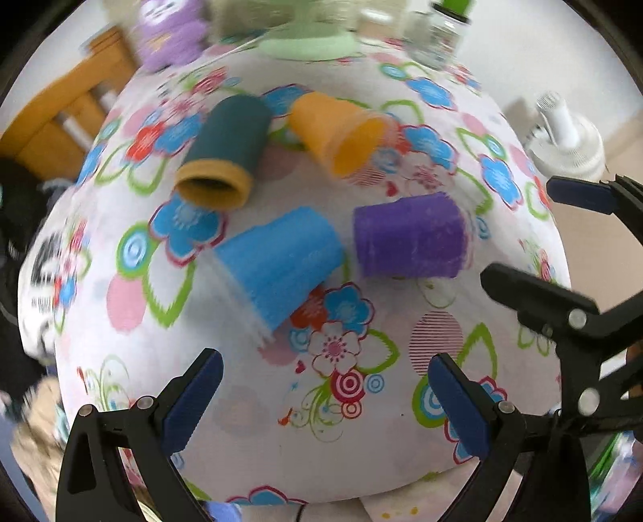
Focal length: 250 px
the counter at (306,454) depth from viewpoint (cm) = 16.8
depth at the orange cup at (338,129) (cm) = 15.7
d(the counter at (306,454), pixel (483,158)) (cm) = 39.4
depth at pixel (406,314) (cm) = 20.0
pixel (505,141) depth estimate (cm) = 27.3
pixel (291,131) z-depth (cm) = 22.9
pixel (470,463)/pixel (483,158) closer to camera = pixel (470,463)
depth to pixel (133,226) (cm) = 19.3
